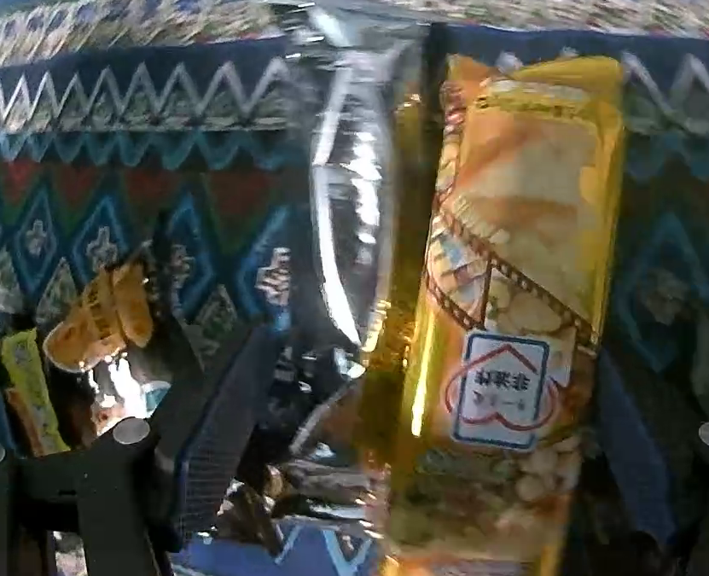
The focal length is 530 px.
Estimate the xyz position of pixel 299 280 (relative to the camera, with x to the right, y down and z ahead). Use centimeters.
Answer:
(-1.6, -0.2, 14.8)

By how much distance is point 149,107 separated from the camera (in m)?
0.164

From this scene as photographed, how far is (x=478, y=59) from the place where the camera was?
0.432ft

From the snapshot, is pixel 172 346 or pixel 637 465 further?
pixel 172 346

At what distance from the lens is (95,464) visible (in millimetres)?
73

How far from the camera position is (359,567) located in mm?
146

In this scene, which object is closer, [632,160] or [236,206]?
[632,160]

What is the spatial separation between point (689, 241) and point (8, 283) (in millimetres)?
239

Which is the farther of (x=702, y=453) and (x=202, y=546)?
(x=202, y=546)

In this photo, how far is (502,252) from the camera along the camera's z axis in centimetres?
9.3

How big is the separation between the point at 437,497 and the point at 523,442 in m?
0.020

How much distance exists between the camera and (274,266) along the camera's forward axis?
15.2cm

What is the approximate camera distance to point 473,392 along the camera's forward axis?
9.4cm

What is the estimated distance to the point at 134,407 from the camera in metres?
0.159

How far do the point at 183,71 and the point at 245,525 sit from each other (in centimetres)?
14.7

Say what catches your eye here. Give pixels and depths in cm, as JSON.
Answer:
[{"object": "yellow snack pack", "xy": [497, 327], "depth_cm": 9.3}]

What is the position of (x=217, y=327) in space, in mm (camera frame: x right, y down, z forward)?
(-42, 13, 159)

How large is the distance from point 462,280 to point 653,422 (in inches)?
1.69
